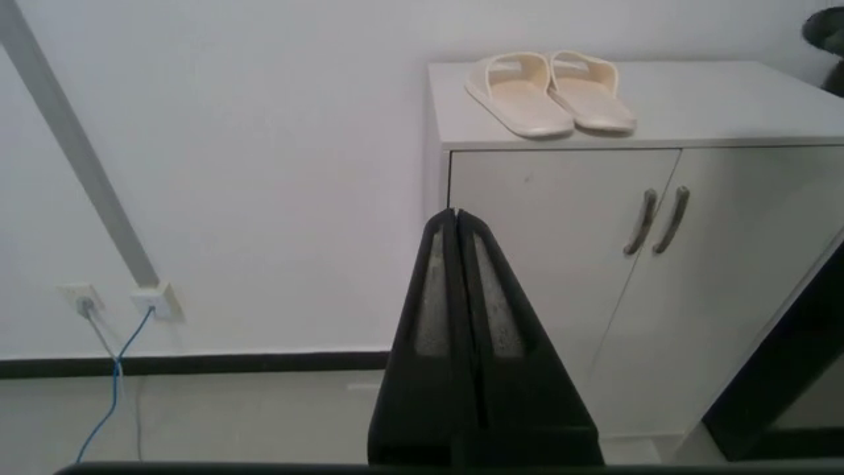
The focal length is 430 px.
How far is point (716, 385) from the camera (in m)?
0.616
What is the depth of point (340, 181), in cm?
64.1
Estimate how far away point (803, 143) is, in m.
0.393
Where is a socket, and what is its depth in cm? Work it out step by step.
Pixel: (156, 297)
Endpoints: (137, 308), (174, 298)
Size in the image = sqrt((174 - 137)^2 + (308 - 298)^2) = 38 px
Real size: about 6.7 cm
Distance from the camera = focal length * real size / size in the image = 430 * 6.7 / 38 = 75.8 cm
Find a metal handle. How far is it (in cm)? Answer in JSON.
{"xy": [681, 203], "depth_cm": 40.8}
